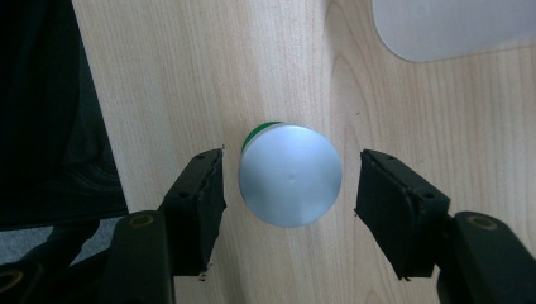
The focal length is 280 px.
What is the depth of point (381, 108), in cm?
16.0
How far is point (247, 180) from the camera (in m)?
0.087
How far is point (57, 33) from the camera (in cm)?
20.9
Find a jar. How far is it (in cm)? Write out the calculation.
Pixel: (291, 184)
Opposite edges: (239, 175), (341, 175)
Size in the image = 341 - 239 = 102 px
Real size ~ 3.3 cm
Depth = focal length * real size / size in the image = 280 * 3.3 / 102 = 9.1 cm
